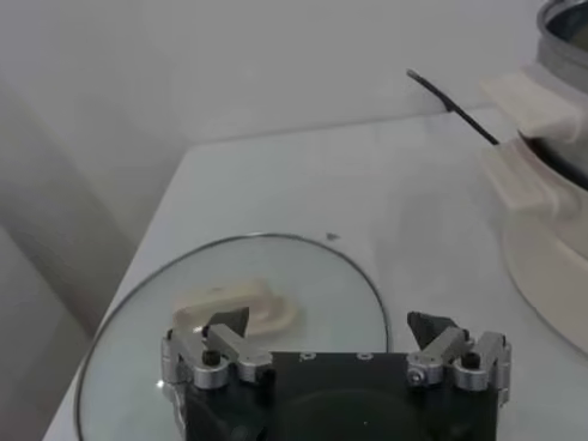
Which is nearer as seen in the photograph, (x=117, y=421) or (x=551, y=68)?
(x=551, y=68)

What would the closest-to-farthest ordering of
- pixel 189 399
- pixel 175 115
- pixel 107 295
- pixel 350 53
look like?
pixel 189 399
pixel 350 53
pixel 175 115
pixel 107 295

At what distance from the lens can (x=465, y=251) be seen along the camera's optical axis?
0.413 metres

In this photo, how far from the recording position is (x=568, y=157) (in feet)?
0.834

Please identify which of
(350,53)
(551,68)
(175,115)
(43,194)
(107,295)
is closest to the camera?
(551,68)

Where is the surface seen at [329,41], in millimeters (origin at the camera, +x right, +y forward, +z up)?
(55, 595, 271)

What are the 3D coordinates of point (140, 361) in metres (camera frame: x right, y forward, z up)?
(-0.141, 0.365, -0.129)

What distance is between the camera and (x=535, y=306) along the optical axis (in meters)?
0.332

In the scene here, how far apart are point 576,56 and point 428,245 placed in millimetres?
237

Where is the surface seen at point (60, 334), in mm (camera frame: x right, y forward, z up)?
(-427, 730, -209)

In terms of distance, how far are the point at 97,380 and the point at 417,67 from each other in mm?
596

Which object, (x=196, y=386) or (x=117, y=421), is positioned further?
(x=117, y=421)

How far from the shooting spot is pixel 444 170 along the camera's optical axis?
1.745 ft

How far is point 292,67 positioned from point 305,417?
1.900 feet

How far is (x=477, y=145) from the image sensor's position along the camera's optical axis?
567 millimetres

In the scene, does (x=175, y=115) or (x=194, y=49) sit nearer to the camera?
(x=194, y=49)

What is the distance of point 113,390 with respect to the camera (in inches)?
13.67

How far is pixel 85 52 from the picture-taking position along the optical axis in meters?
0.609

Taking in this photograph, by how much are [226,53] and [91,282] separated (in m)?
0.621

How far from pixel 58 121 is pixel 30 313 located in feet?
1.066

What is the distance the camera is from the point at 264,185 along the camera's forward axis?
57.1cm

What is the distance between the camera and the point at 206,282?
0.429 metres

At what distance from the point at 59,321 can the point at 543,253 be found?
30.54 inches
